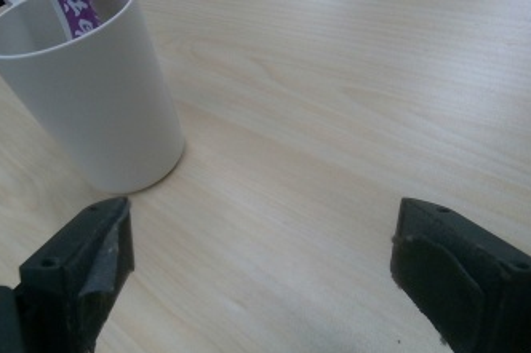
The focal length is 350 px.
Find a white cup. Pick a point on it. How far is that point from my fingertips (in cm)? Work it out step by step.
Where the fingertips would meet: pixel (257, 218), depth ≈ 11.2 cm
White cup: pixel (85, 82), depth ≈ 15.4 cm
Ahead = object depth - fingertip depth = 15.4 - 11.2 = 4.2 cm
Right of the fingertips ≈ -7.3 cm
Down from the fingertips ≈ -5.8 cm
Total distance = √(ahead² + right² + down²) = √(4.2² + (-7.3)² + (-5.8)²) = 10.2 cm
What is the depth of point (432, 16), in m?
0.269
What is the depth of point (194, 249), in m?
0.183
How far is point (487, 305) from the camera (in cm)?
6.7
